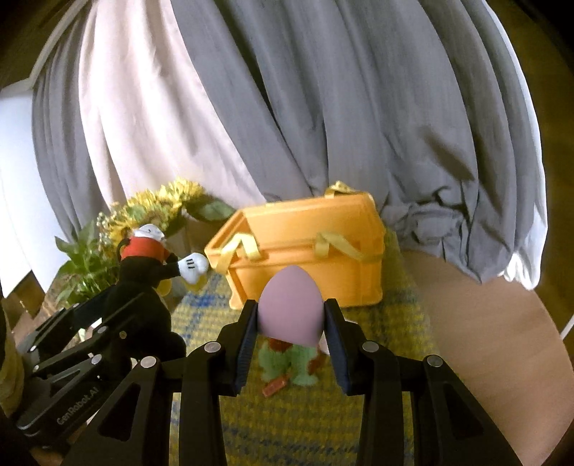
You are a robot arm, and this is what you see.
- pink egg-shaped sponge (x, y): column 290, row 308
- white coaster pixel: Not in this picture.
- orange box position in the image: column 305, row 258
